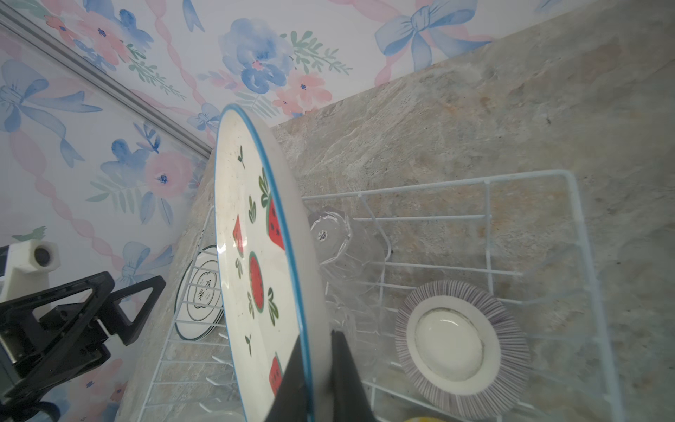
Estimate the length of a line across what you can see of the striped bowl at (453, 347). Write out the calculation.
True size ≈ 10.1 cm
Edges: (416, 386), (508, 312)
Size in pixels = sqrt((508 - 416)^2 + (386 - 312)^2) = 118 px
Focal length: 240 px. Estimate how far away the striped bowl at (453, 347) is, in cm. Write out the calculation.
Distance = focal length * true size / size in pixels = 240 * 10.1 / 118 = 20.5 cm
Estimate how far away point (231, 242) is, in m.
0.21
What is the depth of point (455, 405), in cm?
19.1
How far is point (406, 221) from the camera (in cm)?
33.3
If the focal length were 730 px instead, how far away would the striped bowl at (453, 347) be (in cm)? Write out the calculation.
Distance = focal length * true size / size in pixels = 730 * 10.1 / 118 = 62.5 cm
